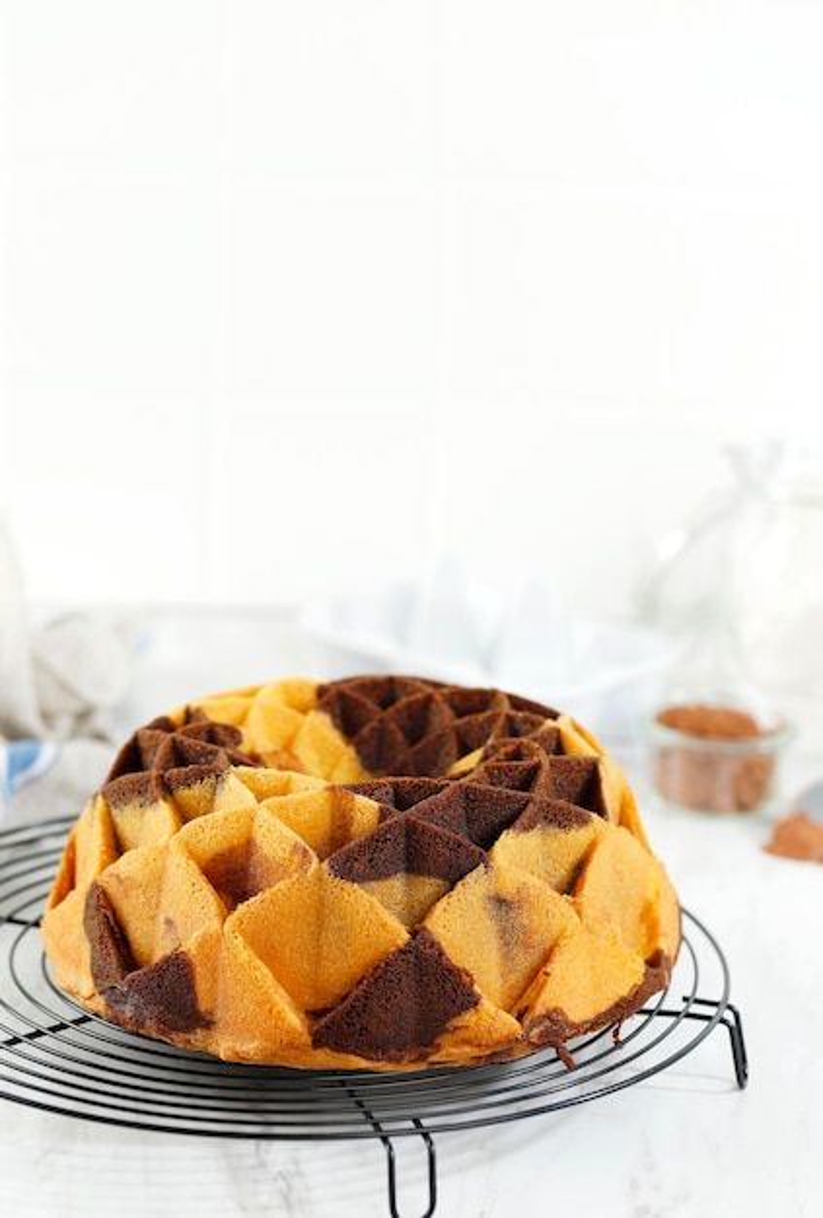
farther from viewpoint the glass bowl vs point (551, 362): point (551, 362)
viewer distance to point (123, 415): 1.641 m
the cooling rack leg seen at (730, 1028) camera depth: 1.031 m
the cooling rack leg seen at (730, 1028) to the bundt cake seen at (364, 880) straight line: 0.171 m
